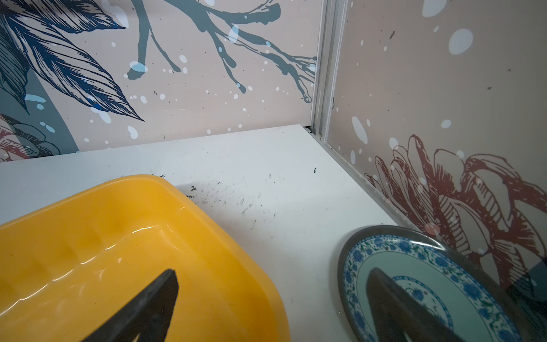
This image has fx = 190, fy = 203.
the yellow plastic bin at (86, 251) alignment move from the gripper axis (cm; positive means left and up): (20.3, -7.9)
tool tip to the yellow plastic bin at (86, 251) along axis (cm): 8.4
